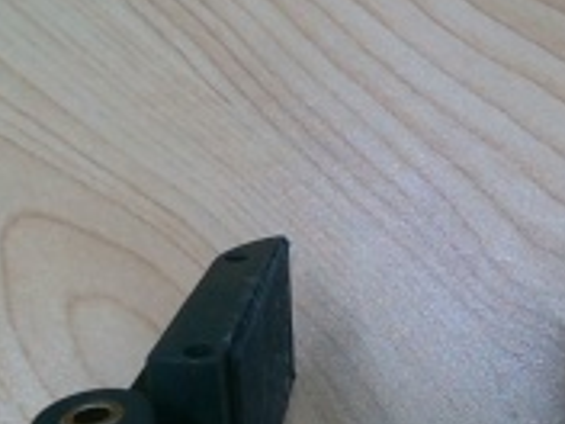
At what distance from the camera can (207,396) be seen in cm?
6.8

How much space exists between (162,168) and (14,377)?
0.144 ft

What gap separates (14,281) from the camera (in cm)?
12.4

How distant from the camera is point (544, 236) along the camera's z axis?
0.377 ft

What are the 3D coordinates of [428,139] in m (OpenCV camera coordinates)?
(0.028, -0.014, 0.130)

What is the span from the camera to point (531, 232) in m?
0.116

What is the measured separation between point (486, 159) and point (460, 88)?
0.71 inches

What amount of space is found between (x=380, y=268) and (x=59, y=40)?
8.7cm

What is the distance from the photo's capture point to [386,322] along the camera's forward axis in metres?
0.110

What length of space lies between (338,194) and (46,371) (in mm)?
56

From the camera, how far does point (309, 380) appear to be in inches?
4.18

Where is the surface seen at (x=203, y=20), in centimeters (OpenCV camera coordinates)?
(-1.6, -4.0, 15.6)

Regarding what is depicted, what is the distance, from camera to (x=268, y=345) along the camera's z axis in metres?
0.081

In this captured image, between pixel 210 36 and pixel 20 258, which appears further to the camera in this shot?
pixel 210 36

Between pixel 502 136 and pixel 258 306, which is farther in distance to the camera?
pixel 502 136

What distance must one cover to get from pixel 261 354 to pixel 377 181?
0.182 feet

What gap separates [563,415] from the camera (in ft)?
0.319

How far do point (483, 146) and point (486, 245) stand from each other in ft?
0.072

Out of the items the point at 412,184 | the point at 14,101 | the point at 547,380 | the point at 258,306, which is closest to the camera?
the point at 258,306

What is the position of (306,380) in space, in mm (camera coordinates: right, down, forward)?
(4, 26, 106)

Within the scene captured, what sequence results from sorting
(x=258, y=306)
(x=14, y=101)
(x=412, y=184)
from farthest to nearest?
(x=14, y=101), (x=412, y=184), (x=258, y=306)

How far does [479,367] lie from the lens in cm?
10.3

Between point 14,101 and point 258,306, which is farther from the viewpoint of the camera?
point 14,101
